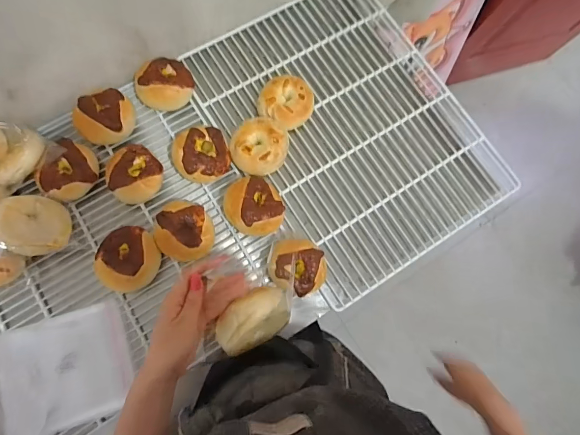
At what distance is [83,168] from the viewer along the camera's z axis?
597 mm

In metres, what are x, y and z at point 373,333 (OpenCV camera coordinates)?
(0.316, 0.442, 1.411)

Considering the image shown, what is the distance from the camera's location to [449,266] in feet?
4.894

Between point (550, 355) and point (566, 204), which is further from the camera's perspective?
point (566, 204)

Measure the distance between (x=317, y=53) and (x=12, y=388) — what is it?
2.714 ft

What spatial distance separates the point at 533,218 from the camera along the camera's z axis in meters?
1.583

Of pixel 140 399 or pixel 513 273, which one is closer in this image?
pixel 140 399

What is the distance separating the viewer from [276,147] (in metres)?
0.670

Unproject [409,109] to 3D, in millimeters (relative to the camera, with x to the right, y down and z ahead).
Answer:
(248, -227, 781)

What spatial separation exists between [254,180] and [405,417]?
0.432 metres

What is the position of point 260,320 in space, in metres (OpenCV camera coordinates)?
(-0.036, 0.125, 0.433)

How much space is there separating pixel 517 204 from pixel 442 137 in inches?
40.48

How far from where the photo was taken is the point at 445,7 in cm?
110.3

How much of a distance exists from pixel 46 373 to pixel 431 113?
86.7cm

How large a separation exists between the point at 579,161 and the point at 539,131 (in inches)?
8.03

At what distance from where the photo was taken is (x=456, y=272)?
58.89 inches

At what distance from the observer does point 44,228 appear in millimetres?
569

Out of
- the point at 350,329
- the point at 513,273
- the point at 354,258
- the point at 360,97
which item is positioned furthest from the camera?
the point at 513,273

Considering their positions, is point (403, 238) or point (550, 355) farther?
point (550, 355)

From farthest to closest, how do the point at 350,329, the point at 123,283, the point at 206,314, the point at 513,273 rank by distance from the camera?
the point at 513,273 > the point at 350,329 > the point at 123,283 > the point at 206,314

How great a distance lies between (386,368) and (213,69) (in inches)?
47.23

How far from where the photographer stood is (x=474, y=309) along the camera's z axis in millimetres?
1472

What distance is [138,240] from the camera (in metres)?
0.589
